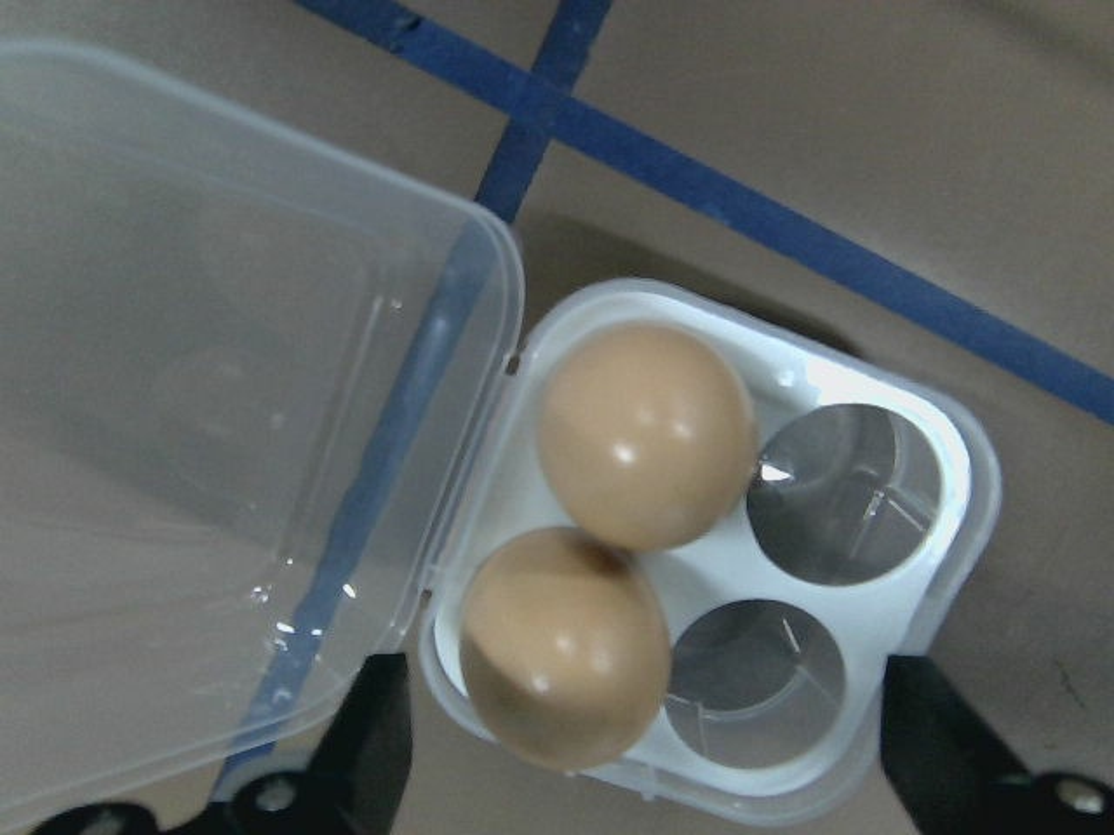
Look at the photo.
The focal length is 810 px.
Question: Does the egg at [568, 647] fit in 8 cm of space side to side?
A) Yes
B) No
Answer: A

